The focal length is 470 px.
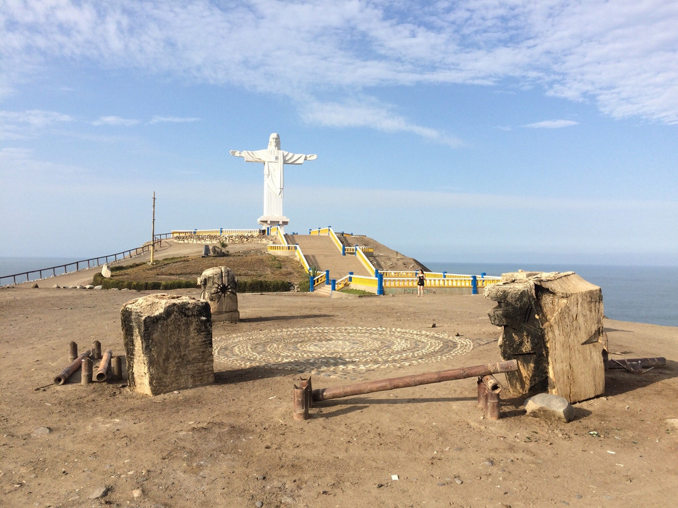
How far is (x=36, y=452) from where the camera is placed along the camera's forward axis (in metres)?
5.44

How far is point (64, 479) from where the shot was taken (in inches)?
189

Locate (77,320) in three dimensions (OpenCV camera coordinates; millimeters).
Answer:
(-8364, 2119, 15109)

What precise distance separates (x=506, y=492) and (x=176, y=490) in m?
3.19

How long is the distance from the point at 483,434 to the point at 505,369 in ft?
3.59

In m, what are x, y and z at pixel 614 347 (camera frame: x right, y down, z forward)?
(6.00, 2.04, 10.27)

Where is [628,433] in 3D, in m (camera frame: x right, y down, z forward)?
(3.54, 2.19, 5.78)

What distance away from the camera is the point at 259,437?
582cm

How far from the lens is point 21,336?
12555mm

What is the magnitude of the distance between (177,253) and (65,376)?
121 feet

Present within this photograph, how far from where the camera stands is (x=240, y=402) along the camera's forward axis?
23.4ft

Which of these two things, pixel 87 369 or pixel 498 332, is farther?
pixel 498 332

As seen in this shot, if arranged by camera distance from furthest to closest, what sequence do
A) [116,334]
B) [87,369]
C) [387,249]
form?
[387,249]
[116,334]
[87,369]

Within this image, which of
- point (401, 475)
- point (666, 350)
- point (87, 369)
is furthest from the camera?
point (666, 350)

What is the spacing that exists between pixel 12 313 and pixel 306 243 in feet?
85.2

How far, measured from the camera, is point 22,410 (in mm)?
6852

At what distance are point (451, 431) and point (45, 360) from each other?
847 centimetres

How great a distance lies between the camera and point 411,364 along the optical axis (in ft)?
30.6

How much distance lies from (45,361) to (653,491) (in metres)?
10.4

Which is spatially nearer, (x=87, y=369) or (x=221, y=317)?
(x=87, y=369)

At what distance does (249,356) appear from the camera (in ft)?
33.7

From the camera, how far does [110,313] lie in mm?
16688

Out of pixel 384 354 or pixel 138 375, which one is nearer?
pixel 138 375
